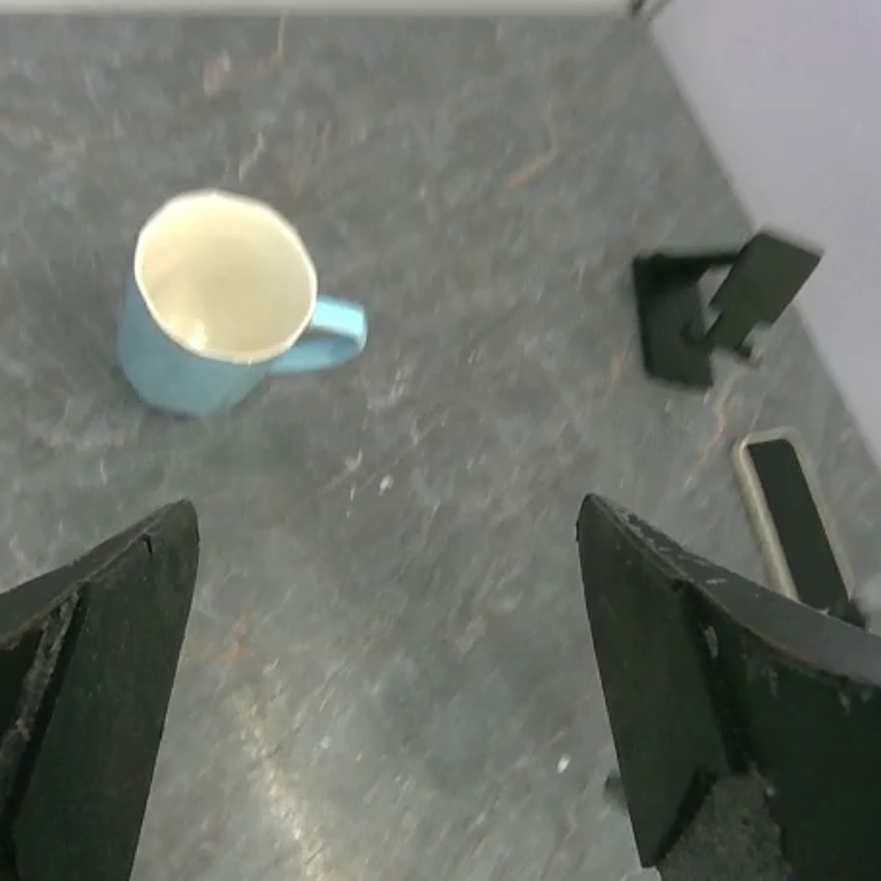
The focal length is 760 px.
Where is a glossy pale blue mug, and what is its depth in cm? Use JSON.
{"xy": [224, 311], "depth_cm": 38.5}
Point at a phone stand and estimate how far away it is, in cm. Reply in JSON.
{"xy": [768, 272], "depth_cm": 54.0}
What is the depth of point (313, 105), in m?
0.535
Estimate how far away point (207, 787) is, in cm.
36.9
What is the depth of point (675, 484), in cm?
57.9
